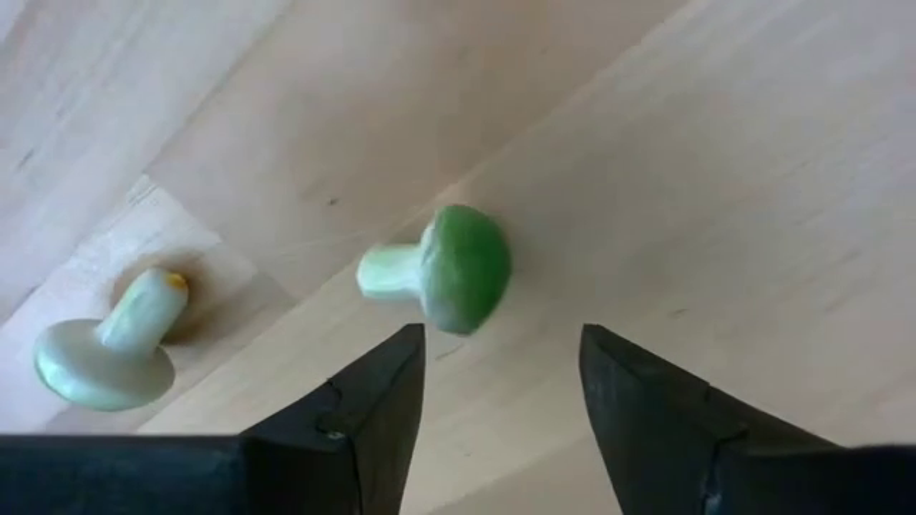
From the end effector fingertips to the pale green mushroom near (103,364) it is 10.0 cm.
